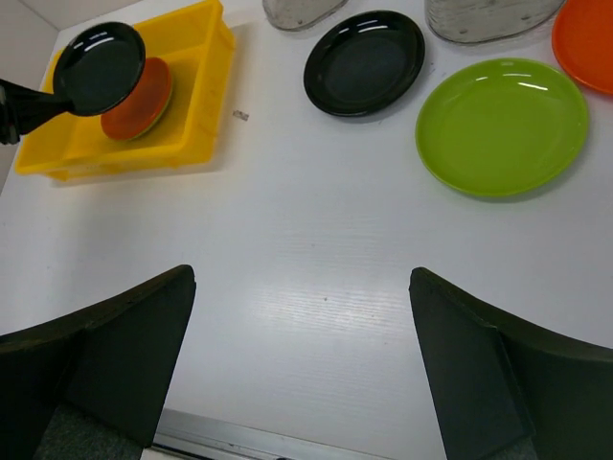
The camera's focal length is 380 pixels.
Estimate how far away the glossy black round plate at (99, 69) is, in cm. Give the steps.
Real size ≈ 14.2 cm
Edges: (65, 99), (138, 34)
Size in the image = √((138 − 65)² + (99 − 34)²) = 98 px
Distance = focal length × real size ÷ size in the image = 380 × 14.2 ÷ 98 = 55.1 cm
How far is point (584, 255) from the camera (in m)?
0.316
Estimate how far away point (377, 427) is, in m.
0.339
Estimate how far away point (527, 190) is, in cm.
33.8
